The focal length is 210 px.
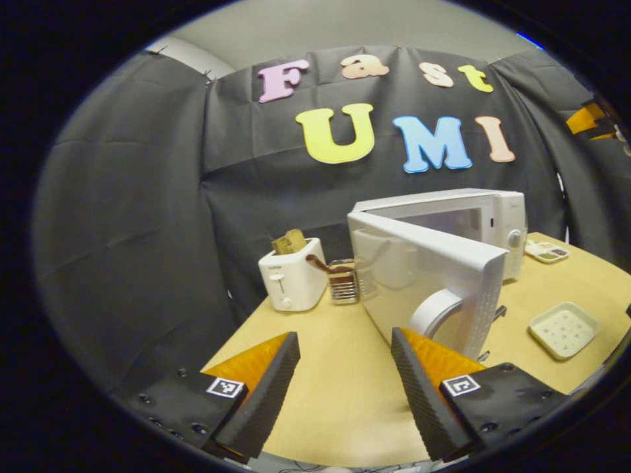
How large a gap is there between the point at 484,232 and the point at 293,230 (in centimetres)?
52.6

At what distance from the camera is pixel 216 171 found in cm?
86.9

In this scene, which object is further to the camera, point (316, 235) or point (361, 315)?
point (316, 235)

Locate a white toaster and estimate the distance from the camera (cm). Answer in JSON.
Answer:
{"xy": [291, 278], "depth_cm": 51.5}

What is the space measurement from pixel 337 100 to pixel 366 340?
106.9cm

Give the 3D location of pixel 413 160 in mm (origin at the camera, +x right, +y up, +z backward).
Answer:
(416, 381, -786)

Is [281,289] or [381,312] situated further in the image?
[281,289]

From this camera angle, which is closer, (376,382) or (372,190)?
(376,382)

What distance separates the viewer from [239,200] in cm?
87.7

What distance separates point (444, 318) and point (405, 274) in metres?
0.096

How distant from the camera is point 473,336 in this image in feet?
0.362

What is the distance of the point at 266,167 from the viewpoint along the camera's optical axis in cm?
85.3

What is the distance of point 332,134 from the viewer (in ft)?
2.720

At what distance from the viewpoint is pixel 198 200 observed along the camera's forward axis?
2.692 feet

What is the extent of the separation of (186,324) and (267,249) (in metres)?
0.510

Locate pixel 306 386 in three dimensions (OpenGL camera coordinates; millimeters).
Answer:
(-26, -289, -272)

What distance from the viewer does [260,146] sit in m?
0.849

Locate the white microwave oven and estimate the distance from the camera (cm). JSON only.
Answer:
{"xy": [492, 220], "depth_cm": 37.2}

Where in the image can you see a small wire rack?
[343, 281]

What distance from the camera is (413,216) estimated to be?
1.424 ft

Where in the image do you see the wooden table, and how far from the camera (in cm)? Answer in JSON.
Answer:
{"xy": [329, 367], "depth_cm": 31.4}
